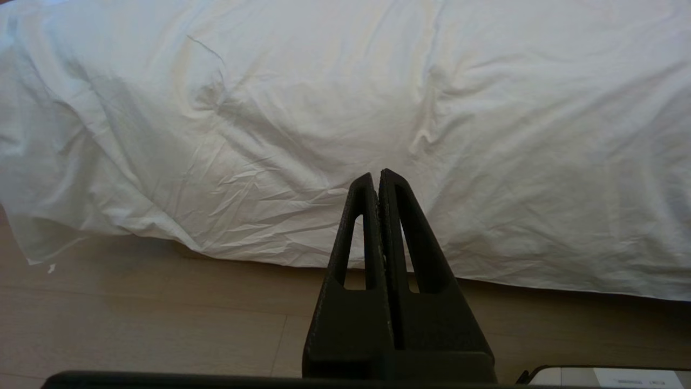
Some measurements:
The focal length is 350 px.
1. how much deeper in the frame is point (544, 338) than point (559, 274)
0.220 m.
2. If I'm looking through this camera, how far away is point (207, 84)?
0.514 m.
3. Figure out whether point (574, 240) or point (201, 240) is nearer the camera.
Point (574, 240).
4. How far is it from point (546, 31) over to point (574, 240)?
0.277 m.
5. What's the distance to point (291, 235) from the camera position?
0.580 m.
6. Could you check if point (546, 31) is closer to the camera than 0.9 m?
Yep.
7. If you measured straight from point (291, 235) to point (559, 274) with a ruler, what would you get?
0.414 m.
